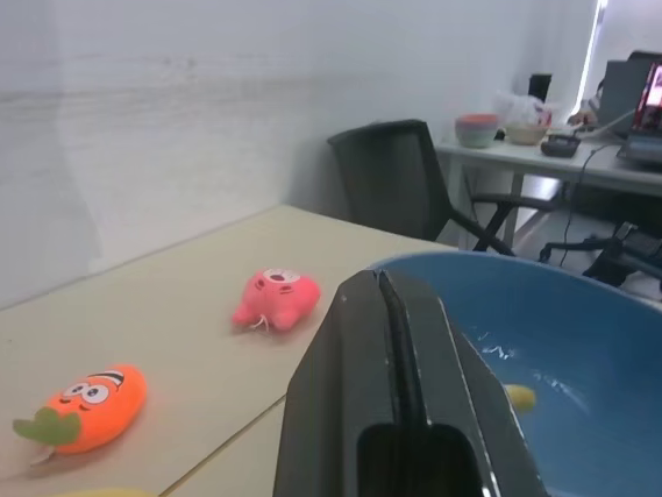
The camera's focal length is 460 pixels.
<question>Which is further off, the surface at (566, 168) or the surface at (165, 128)?</question>
<answer>surface at (566, 168)</answer>
<question>Which is further off, the surface at (218, 137) or the surface at (47, 440)?</question>
<answer>surface at (218, 137)</answer>
<question>Which is further off, the surface at (282, 154) or the surface at (126, 432)?</question>
<answer>surface at (282, 154)</answer>
<question>Compute the depth of the surface at (34, 187) in camera coordinates. Give it in cm. Number only.</question>
<answer>56.9</answer>
<question>how far is it the surface at (165, 128) to the surface at (126, 432)
Give it in cm. Number only.</question>
<answer>45.7</answer>
